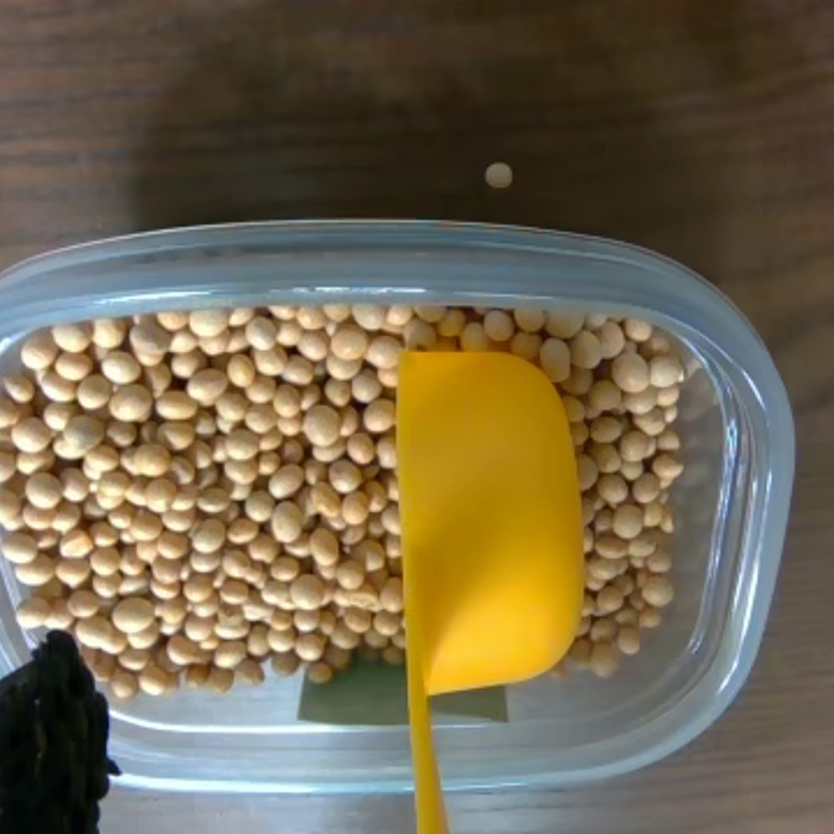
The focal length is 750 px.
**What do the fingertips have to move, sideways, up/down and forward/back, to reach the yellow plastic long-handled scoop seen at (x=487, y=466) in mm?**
right: 7 mm / up: 7 mm / forward: 46 mm

